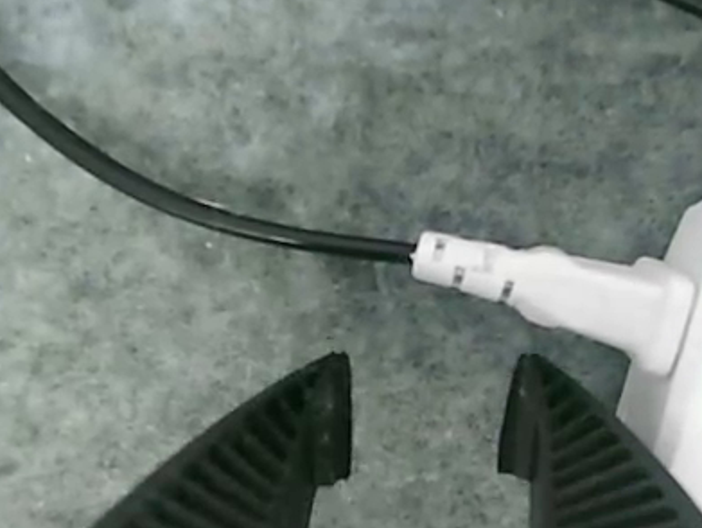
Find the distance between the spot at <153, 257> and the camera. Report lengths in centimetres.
around 13.4 cm
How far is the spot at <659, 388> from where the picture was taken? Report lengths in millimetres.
around 118 mm
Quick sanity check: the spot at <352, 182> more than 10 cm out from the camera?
yes
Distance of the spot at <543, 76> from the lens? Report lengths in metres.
around 0.125 m
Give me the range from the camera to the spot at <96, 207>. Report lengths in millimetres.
around 133 mm
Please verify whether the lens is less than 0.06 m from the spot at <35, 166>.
no
